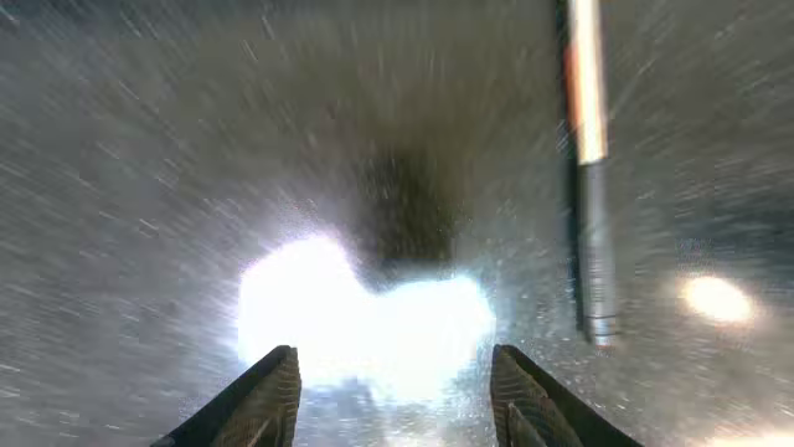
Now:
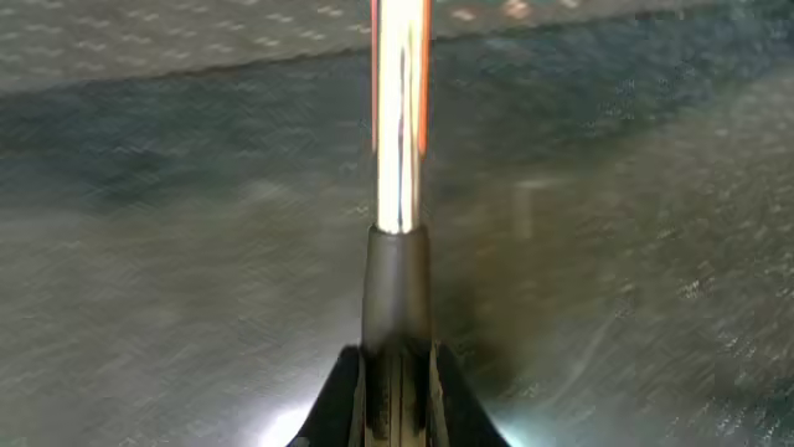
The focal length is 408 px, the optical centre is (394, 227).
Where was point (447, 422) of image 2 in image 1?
on the gripper
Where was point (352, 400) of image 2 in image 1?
on the gripper
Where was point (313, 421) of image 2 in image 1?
on the gripper
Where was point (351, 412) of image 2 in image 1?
on the gripper
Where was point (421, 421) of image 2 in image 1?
on the gripper
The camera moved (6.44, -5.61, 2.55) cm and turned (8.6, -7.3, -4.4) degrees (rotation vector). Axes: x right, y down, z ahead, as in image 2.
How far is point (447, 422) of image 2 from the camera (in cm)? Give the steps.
In image 1: it moves with the camera, so can't triangulate
Estimated depth ≈ 6.6 cm
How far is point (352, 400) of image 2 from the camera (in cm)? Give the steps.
In image 1: it moves with the camera, so can't triangulate
Estimated depth ≈ 7.2 cm
